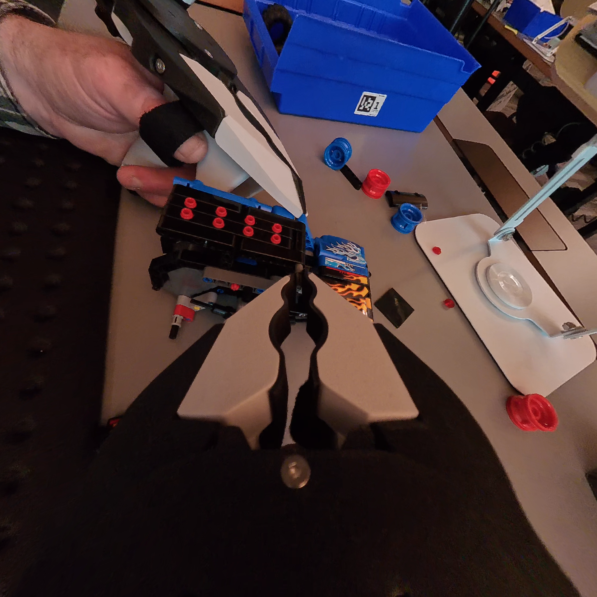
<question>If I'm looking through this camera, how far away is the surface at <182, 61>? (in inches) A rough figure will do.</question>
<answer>The surface at <182, 61> sits about 5 inches away.</answer>
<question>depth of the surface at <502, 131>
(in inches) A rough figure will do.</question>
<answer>Maybe 69 inches.</answer>
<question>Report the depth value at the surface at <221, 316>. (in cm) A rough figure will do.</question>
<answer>That's 20 centimetres.</answer>
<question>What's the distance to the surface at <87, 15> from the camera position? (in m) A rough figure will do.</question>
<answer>It's roughly 0.33 metres from the lens.</answer>
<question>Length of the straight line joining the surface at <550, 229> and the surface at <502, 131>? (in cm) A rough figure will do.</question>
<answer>roughly 196 centimetres</answer>
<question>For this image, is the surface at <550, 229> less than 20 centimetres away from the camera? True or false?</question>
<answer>false</answer>
